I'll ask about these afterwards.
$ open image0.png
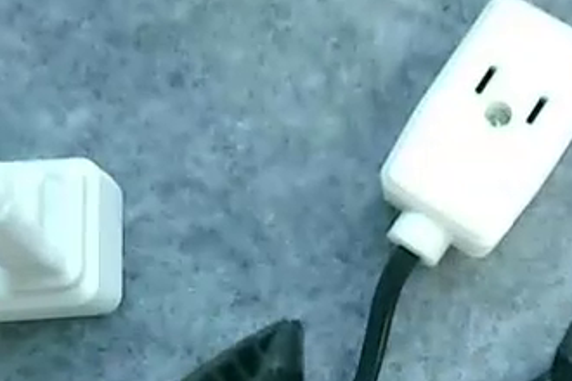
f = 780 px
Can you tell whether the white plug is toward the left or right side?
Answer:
right
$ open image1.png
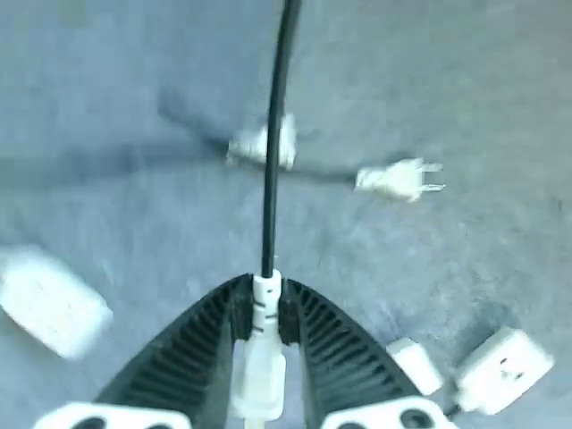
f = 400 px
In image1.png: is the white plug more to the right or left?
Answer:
right
